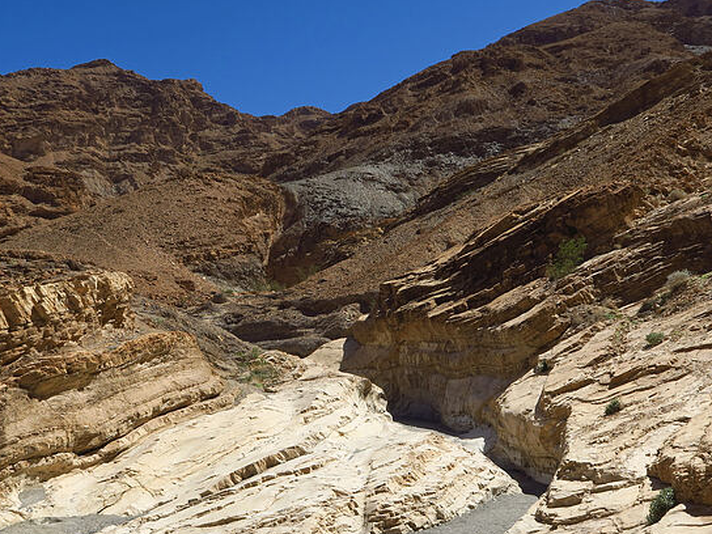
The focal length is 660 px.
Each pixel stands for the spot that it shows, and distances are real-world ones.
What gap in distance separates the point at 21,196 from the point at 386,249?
1337 inches

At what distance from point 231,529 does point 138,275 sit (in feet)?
102

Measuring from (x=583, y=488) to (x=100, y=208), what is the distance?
160ft

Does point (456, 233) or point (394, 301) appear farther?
point (456, 233)

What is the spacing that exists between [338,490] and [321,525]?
119 cm

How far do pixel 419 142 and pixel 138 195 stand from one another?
2774 centimetres

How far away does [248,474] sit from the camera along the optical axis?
12936 mm

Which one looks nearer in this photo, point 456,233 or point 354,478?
point 354,478

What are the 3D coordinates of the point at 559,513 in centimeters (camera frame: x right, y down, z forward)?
(307, 374, 991)

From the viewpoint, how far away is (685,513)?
7807mm

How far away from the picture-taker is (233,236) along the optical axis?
50034 millimetres

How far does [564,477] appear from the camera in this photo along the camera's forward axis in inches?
437

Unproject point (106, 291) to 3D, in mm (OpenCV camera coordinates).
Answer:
(-6234, 607, 16028)

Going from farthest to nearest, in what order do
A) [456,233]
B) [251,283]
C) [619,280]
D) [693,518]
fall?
[251,283] > [456,233] > [619,280] > [693,518]

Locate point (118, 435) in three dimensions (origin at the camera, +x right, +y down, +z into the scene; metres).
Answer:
(-5.20, 3.67, 13.86)

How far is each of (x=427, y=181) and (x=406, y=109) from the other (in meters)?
18.1

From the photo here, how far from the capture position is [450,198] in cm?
4463

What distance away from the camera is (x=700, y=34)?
83.9 m

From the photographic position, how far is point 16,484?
1196 centimetres

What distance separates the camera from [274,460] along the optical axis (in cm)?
1349

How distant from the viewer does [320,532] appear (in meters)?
10.9

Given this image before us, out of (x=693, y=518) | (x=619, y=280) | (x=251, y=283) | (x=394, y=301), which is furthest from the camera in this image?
(x=251, y=283)
